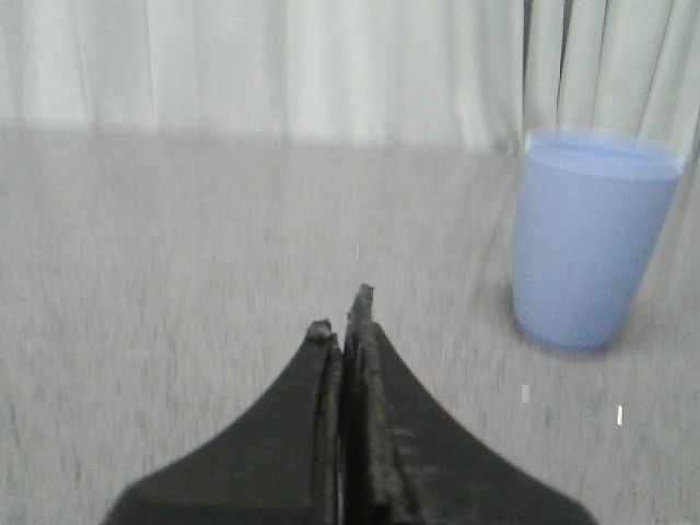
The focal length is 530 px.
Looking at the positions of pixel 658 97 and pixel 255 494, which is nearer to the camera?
pixel 255 494

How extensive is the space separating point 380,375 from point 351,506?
2.1 cm

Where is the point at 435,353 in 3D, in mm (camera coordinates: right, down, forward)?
(46, 63, 294)

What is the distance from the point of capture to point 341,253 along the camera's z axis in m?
0.41

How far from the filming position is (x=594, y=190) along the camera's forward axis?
260 mm

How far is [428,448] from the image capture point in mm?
71

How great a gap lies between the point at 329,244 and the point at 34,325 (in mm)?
208

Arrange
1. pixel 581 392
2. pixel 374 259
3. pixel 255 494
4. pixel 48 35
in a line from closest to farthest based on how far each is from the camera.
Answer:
pixel 255 494 < pixel 581 392 < pixel 374 259 < pixel 48 35

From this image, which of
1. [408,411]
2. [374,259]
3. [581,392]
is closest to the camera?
[408,411]

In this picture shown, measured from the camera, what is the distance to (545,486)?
6.4cm

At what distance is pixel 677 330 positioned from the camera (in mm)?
333

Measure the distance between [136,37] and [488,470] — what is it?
778 mm

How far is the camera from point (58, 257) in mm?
378

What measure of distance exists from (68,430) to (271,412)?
0.616 feet

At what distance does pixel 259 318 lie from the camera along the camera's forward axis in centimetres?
31.7

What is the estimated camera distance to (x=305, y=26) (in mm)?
730

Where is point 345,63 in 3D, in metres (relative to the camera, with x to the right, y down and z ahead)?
(-0.008, -0.243, 0.752)

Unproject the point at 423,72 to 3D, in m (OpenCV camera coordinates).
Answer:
(0.103, -0.234, 0.760)

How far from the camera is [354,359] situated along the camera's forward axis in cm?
10.7

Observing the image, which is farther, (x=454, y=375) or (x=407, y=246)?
(x=407, y=246)

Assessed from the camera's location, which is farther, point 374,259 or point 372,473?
point 374,259

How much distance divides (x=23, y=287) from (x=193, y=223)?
143mm

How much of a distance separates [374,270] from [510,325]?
104mm
